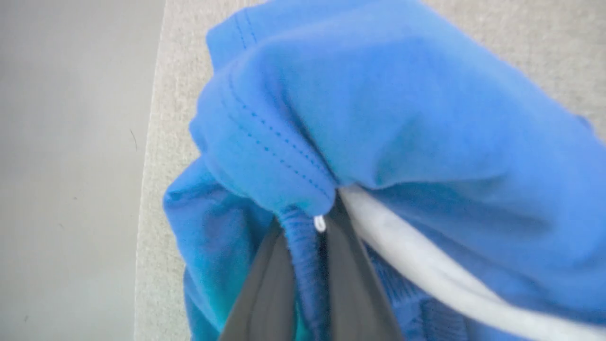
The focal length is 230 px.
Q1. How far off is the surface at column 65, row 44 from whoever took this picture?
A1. 63.7 cm

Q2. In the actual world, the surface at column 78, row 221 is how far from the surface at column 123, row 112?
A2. 34.5 cm

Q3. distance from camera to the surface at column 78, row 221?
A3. 62.6 cm

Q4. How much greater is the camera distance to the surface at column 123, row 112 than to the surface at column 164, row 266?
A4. 44.2 cm

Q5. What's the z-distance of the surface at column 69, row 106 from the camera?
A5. 63.3 cm

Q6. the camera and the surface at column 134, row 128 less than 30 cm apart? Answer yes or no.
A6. no

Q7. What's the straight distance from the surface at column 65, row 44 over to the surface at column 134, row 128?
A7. 36.8 cm

